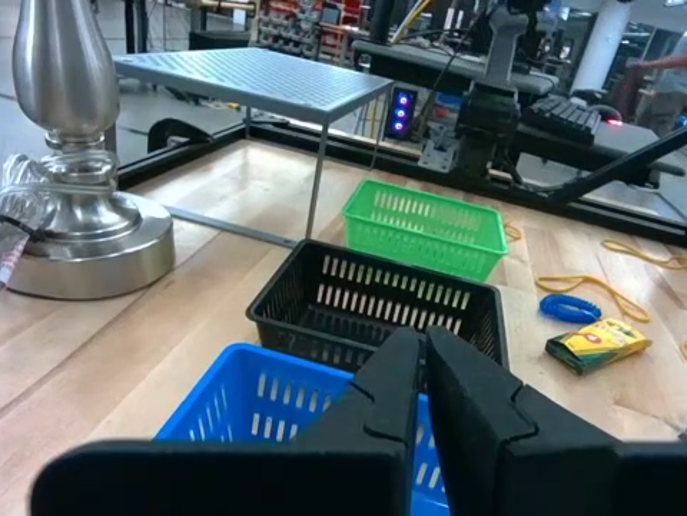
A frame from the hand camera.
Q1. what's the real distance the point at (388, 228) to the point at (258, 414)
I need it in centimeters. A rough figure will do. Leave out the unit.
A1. 21

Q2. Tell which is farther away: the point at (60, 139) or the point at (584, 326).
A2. point at (584, 326)

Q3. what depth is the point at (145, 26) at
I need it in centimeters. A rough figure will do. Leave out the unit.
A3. 471

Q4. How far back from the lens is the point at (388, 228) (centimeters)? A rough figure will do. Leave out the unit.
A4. 41

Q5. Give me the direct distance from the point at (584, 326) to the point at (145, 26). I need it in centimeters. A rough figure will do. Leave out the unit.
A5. 535

